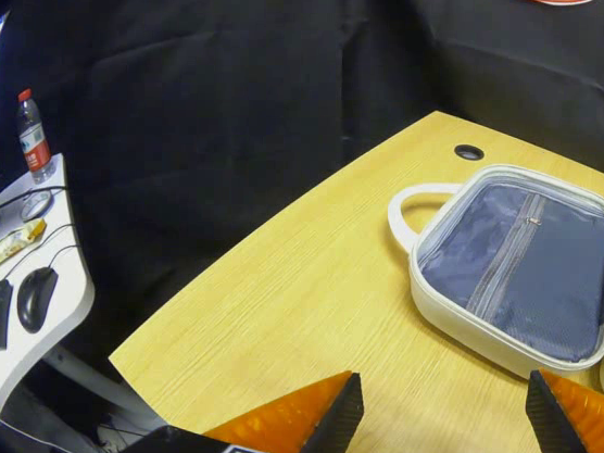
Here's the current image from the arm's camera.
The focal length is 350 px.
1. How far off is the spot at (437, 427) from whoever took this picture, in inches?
8.3
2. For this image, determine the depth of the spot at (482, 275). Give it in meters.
0.275
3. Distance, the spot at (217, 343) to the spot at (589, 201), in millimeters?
461
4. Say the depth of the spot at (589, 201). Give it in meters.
0.312
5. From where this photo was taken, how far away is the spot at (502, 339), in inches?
8.3
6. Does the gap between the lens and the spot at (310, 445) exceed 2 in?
Yes
